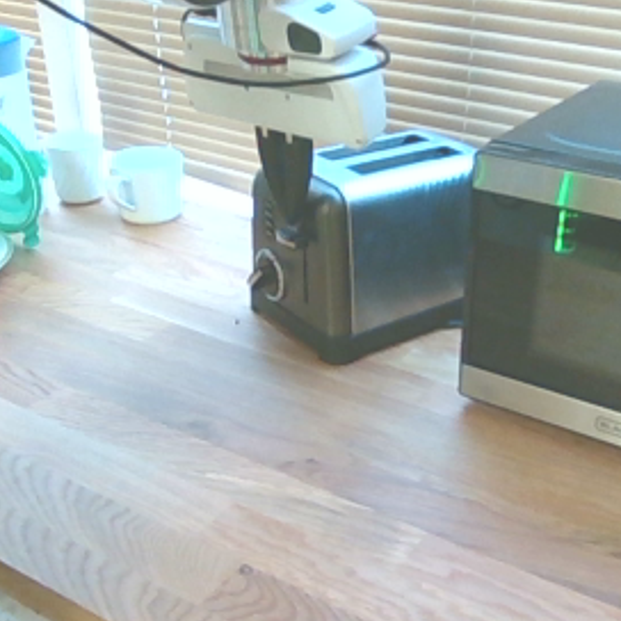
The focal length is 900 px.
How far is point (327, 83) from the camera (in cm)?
73.0
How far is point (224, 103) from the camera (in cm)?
80.5
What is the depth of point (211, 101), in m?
0.813
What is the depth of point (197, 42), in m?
0.782
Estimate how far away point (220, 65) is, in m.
0.786
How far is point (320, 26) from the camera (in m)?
0.688
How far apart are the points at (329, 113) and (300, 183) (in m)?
0.092
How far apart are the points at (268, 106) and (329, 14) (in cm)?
10.9
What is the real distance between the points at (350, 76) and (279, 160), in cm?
13.8
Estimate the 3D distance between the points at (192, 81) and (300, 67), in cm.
13.2
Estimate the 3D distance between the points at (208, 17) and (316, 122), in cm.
13.8
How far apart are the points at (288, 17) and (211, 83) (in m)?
0.136
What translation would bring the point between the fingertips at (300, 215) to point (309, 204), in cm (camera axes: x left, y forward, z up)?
-0.9, -1.1, 0.9
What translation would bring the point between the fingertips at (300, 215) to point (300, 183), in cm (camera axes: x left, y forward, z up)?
-0.3, -3.9, 2.3
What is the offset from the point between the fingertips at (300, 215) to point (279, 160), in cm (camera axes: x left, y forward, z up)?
1.5, -4.1, 4.3
